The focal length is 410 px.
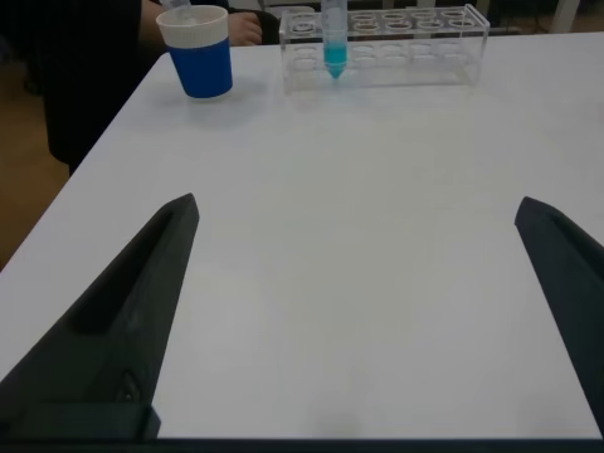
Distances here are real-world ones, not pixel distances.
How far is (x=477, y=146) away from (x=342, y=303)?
0.760ft

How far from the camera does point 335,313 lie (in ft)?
0.868

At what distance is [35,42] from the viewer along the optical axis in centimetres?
75.7

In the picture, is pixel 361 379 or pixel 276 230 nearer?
pixel 361 379

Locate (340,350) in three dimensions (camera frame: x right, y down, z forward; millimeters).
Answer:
(24, 75, 246)

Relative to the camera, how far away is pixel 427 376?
0.229 m

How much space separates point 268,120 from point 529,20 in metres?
3.053

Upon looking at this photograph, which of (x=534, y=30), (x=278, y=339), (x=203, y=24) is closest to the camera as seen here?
(x=278, y=339)

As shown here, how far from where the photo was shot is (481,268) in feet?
0.927

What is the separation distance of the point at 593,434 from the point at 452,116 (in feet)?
1.080

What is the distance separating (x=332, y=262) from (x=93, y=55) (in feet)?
2.310

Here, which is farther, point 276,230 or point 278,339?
point 276,230

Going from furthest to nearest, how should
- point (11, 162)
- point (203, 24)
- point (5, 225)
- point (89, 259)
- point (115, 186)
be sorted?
point (11, 162)
point (5, 225)
point (203, 24)
point (115, 186)
point (89, 259)

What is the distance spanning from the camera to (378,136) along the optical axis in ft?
1.367

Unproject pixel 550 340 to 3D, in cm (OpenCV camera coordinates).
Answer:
(15.2, 7.0, 23.9)

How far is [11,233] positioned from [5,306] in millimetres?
1444

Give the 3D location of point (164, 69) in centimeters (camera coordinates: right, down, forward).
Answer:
(-18.8, -21.5, 56.8)

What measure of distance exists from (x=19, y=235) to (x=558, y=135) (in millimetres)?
1644

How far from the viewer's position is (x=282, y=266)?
0.298 m

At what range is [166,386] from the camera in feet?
0.782

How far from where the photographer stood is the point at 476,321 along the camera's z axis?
0.252 m

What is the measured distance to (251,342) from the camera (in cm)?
25.5

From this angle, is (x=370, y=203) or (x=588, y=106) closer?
(x=370, y=203)
